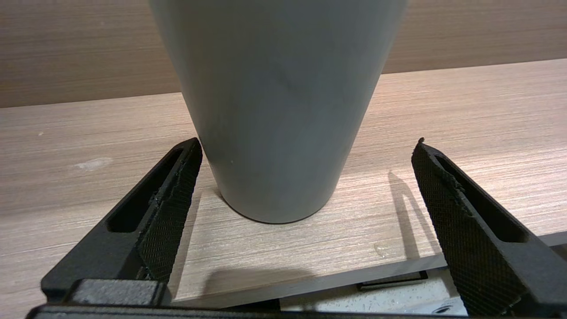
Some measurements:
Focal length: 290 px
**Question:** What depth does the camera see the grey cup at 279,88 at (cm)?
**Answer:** 6.4

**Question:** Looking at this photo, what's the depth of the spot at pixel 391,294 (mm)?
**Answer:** 390

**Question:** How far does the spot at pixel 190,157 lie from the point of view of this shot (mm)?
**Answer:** 107

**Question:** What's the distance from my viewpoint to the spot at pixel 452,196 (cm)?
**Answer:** 9.3

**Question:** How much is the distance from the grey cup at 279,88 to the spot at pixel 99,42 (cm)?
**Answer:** 16.4

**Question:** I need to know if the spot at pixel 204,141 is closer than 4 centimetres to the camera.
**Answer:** no

